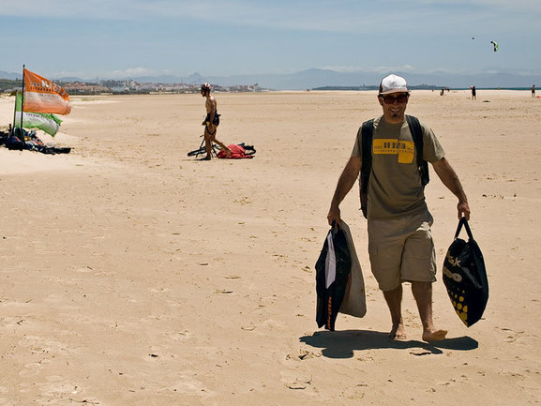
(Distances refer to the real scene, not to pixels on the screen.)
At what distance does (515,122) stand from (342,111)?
55.7 ft

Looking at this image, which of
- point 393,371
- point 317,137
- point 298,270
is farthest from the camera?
point 317,137

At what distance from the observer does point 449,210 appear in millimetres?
10328

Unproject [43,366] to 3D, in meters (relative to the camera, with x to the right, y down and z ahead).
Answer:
(-1.38, 0.99, 4.25)

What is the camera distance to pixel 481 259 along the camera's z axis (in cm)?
497

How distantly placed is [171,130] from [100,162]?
1164 cm

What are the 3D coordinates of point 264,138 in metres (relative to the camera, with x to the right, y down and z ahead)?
(-0.19, -2.12, 23.18)

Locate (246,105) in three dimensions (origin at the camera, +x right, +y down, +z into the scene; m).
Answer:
(-2.08, -8.32, 60.25)

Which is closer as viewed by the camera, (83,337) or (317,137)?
(83,337)

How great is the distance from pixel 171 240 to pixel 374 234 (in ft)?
12.3

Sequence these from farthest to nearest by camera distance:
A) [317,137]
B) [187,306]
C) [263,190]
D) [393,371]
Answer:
1. [317,137]
2. [263,190]
3. [187,306]
4. [393,371]

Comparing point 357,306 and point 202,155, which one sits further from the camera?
point 202,155

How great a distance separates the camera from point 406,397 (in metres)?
4.05

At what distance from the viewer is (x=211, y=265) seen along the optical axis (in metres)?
7.10

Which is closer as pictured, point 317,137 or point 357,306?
point 357,306

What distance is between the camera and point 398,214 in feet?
15.9

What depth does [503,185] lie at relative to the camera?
12.7m

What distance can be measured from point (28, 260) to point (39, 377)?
3092 millimetres

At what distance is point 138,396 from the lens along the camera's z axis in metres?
3.92

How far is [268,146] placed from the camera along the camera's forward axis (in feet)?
66.5

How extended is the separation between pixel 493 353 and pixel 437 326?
0.61 m

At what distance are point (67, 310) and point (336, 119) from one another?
29.0 m

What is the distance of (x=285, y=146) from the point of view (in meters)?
20.2
